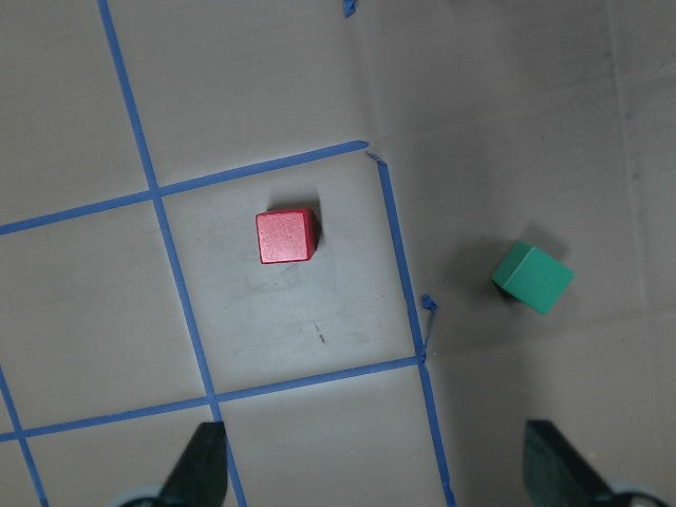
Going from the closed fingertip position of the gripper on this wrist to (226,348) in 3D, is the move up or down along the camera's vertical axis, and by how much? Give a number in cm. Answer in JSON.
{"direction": "down", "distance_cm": 4.5}

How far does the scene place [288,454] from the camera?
1.844ft

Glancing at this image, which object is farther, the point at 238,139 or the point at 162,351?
the point at 162,351

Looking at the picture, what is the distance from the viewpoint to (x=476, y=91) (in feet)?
1.582

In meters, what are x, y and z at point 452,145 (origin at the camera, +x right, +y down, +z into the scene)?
(0.112, -0.111, 0.492)

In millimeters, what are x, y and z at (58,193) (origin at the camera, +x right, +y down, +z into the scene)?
(-301, -66, 523)

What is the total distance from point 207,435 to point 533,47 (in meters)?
0.476

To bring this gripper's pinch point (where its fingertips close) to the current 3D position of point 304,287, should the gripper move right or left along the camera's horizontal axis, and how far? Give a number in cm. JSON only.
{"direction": "left", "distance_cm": 5.1}

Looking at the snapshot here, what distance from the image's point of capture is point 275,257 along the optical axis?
47.2cm

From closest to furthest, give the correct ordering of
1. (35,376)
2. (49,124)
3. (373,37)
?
(373,37) < (49,124) < (35,376)

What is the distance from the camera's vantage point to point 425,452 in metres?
0.552

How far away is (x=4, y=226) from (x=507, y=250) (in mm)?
540

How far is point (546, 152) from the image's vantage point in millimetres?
488

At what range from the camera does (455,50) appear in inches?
18.77

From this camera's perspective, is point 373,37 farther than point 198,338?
No

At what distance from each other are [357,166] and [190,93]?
0.185 m

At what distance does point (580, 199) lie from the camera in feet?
1.622

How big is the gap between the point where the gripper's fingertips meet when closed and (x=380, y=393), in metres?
0.396

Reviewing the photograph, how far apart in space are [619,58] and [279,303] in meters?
0.417

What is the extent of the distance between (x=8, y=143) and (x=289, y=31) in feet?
1.048

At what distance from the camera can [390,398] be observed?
0.543 meters

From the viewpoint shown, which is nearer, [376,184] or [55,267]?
[376,184]

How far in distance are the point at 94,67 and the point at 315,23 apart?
0.752ft

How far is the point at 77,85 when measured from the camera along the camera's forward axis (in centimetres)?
50.2

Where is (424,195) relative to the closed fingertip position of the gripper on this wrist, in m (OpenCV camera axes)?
(0.073, -0.119, 0.343)

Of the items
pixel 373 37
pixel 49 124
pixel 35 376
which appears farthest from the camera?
pixel 35 376

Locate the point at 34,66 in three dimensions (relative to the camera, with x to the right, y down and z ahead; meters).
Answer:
(-0.315, -0.195, 0.501)
